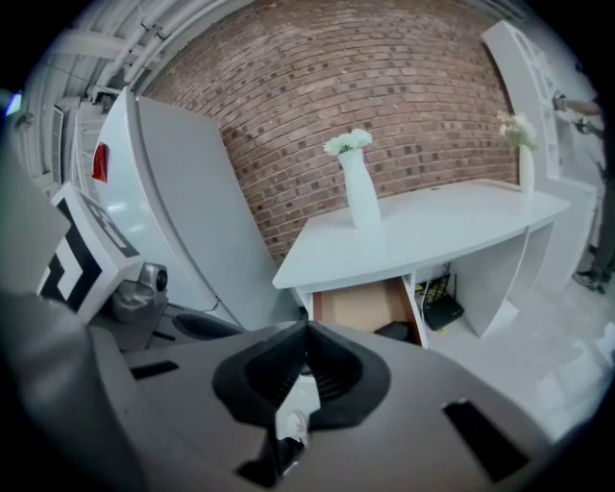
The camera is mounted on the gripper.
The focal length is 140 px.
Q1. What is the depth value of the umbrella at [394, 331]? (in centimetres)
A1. It's about 32.3 cm away.

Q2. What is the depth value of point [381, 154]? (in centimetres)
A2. It's about 66.2 cm away.

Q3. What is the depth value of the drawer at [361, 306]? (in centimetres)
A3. It's about 46.3 cm away.

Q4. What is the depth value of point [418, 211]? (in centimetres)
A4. It's about 43.7 cm away.

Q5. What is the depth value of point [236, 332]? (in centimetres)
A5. It's about 12.1 cm away.

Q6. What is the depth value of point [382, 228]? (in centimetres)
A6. It's about 41.8 cm away.

